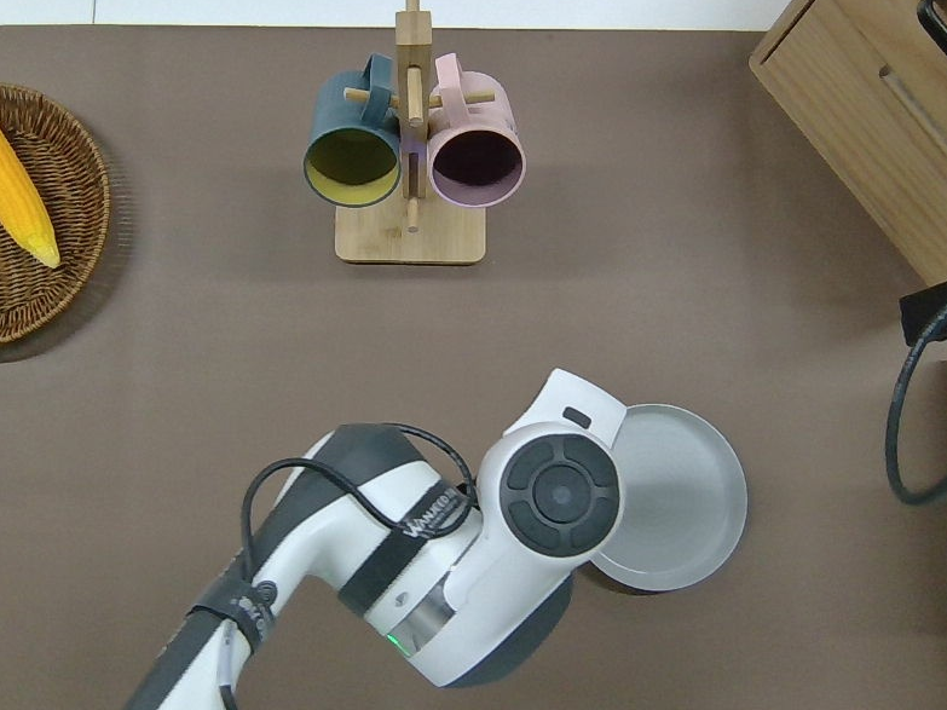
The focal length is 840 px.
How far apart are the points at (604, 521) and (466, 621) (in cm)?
9.8
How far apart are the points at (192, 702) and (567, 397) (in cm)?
32.7
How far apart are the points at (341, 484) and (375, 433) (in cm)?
4.0
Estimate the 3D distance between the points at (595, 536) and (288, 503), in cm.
17.5
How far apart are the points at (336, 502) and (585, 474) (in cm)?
14.5
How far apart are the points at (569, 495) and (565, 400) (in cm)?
16.2
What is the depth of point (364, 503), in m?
0.491
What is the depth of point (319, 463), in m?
0.497
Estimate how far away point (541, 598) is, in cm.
48.7
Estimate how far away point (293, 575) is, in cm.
46.7
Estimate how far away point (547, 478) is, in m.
0.459
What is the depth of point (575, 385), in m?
0.619
